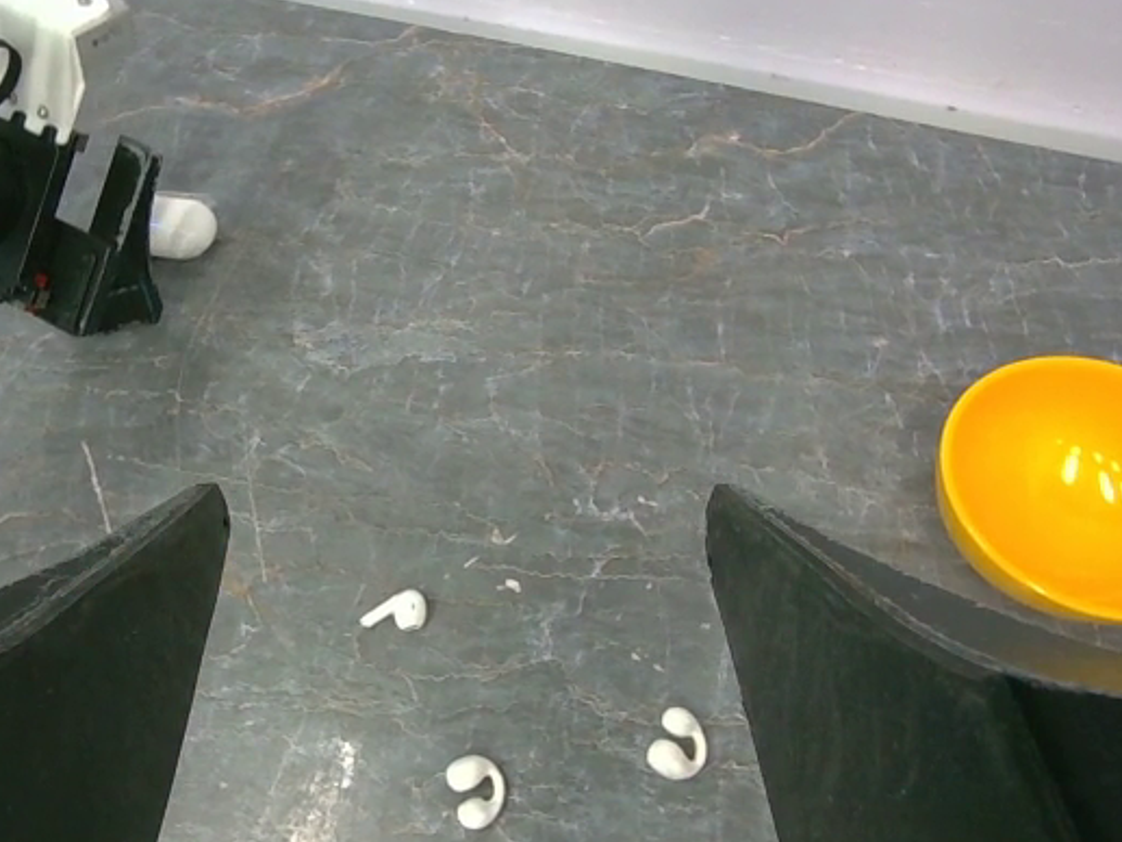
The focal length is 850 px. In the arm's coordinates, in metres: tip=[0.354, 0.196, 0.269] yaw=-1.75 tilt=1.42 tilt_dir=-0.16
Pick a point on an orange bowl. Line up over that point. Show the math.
Orange bowl: at (1055, 452)
Going straight down, the gripper lands at: (549, 745)
Offset right in the image: about 0.230 m
Offset up in the image: about 0.108 m
Image right, in the arm's axes = (cos(yaw), sin(yaw)) = (cos(-1.75), sin(-1.75)) = (-0.178, -0.984)
Image up, in the arm's axes = (-sin(yaw), cos(yaw)) = (0.984, -0.178)
Move = offset right * image right + offset up * image up = 0.230 * (-0.178, -0.984) + 0.108 * (0.984, -0.178) = (0.065, -0.246) m
New position = tip + move = (0.354, 0.196) + (0.065, -0.246) = (0.419, -0.050) m
Length of the move = sqrt(0.065^2 + (-0.246)^2) = 0.254 m
Lined up before the move (within 0.02 m)? 0.254 >= 0.02, so no
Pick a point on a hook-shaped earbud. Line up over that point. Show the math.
Hook-shaped earbud: at (669, 760)
Going straight down, the gripper lands at: (549, 745)
Offset right in the image: about 0.049 m
Offset up in the image: about -0.008 m
Image right, in the arm's axes = (cos(yaw), sin(yaw)) = (cos(-1.75), sin(-1.75)) = (-0.178, -0.984)
Image up, in the arm's axes = (-sin(yaw), cos(yaw)) = (0.984, -0.178)
Move = offset right * image right + offset up * image up = 0.049 * (-0.178, -0.984) + (-0.008) * (0.984, -0.178) = (-0.017, -0.047) m
New position = tip + move = (0.354, 0.196) + (-0.017, -0.047) = (0.337, 0.149) m
Length of the move = sqrt((-0.017)^2 + (-0.047)^2) = 0.050 m
Lined up before the move (within 0.02 m)? 0.050 >= 0.02, so no
